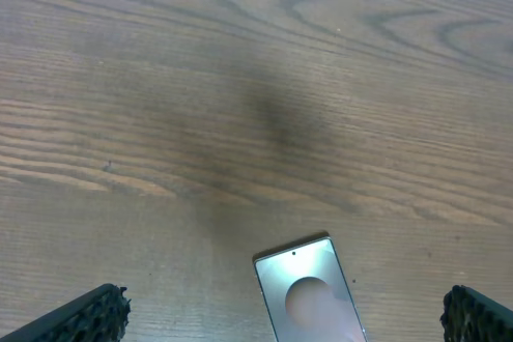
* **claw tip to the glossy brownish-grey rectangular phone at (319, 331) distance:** 21.8 centimeters
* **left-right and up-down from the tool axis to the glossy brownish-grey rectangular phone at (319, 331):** 2.7 centimeters to the right; 16.8 centimeters down
